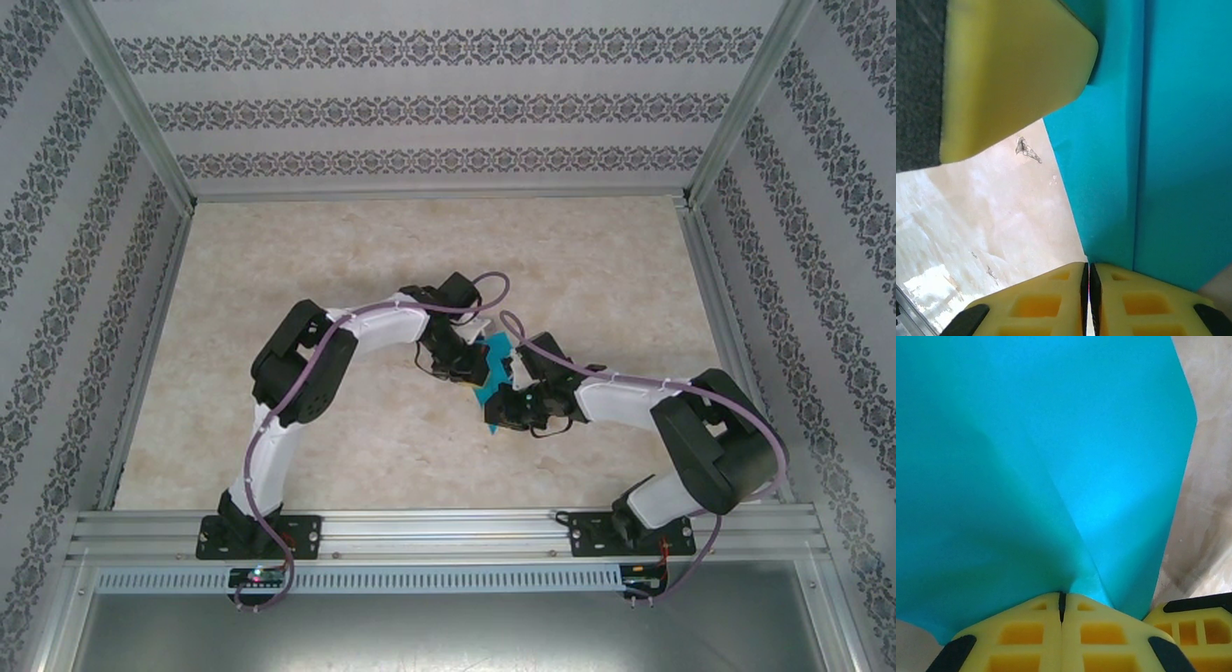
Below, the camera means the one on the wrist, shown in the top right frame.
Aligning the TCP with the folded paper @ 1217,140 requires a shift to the right.
